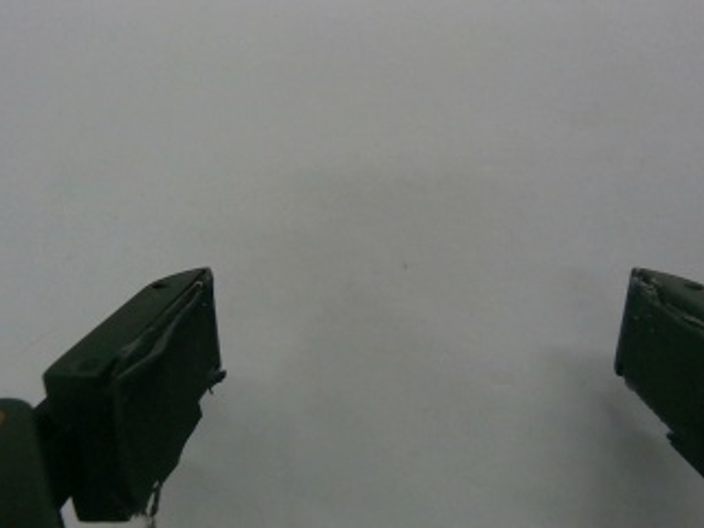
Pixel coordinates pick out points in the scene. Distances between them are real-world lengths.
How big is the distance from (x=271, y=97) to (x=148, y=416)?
0.141 m

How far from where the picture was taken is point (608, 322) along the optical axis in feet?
0.393

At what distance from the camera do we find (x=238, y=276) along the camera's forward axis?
0.141 m

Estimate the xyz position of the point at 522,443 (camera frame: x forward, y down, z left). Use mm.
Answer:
(108, 41, -39)

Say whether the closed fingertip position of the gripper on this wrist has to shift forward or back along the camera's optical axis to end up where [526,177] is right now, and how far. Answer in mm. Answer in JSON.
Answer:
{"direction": "forward", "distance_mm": 35}

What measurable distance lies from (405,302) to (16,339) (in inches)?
4.38

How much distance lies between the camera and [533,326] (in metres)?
0.122

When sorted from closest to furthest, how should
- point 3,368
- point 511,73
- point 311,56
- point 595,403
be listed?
point 595,403 → point 3,368 → point 511,73 → point 311,56

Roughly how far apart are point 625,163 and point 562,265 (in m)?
0.044

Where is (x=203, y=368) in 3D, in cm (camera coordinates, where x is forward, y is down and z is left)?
(8.7, 1.9, 2.7)

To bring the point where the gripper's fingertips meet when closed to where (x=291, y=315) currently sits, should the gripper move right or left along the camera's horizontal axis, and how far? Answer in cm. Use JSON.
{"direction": "left", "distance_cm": 3.1}

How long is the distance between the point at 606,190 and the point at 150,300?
128 mm

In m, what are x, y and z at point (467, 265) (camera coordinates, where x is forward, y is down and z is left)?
(0.133, 0.000, -0.033)

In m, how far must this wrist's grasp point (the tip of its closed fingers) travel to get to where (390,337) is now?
0.019

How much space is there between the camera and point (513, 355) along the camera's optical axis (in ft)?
0.389

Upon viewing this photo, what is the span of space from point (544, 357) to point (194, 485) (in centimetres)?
8.9

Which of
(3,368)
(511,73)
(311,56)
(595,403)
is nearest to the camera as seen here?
(595,403)

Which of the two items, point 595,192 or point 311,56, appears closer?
point 595,192

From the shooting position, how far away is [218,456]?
11.5cm

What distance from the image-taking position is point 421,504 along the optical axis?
10.4cm

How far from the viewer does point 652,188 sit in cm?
13.9

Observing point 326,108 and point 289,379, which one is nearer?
point 289,379

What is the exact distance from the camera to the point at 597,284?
12.6cm

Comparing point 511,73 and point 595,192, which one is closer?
point 595,192

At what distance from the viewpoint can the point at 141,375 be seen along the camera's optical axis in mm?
68

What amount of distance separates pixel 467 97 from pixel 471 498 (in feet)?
0.424

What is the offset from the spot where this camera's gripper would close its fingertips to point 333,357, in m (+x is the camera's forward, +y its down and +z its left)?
(0.012, 0.018, 0.019)
